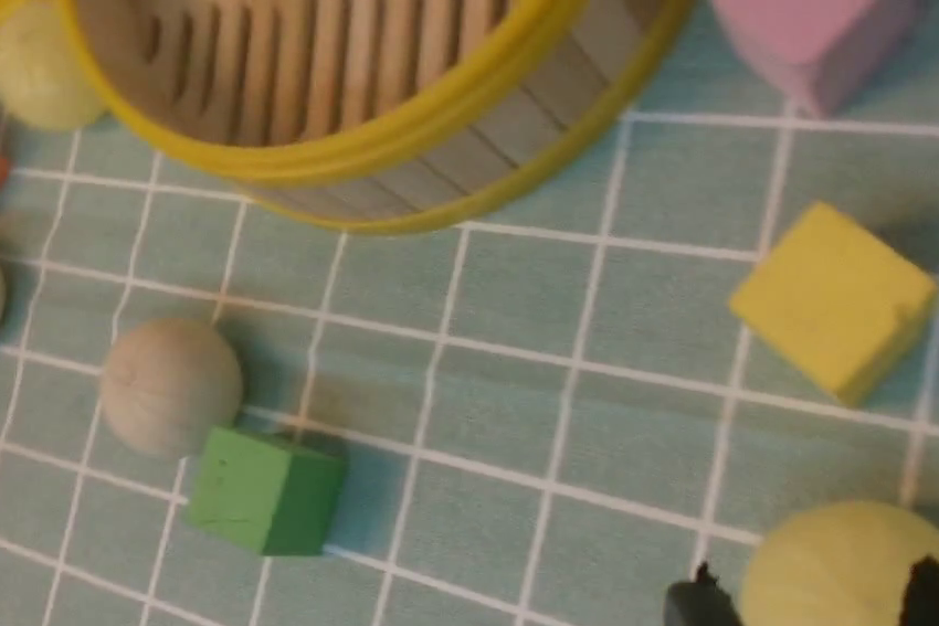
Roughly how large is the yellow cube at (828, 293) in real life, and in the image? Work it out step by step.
True size: about 4.1 cm
Endpoints: (774, 248), (902, 355)
Size in the image = sqrt((902 - 774)^2 + (355 - 248)^2) = 167 px
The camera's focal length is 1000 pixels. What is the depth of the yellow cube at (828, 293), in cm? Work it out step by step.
Depth = focal length * true size / size in the image = 1000 * 4.1 / 167 = 24.6 cm
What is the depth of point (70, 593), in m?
0.386
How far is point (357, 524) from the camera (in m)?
0.332
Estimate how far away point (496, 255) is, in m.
0.320
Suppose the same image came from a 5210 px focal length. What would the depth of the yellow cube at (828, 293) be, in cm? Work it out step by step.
Depth = focal length * true size / size in the image = 5210 * 4.1 / 167 = 127.9 cm
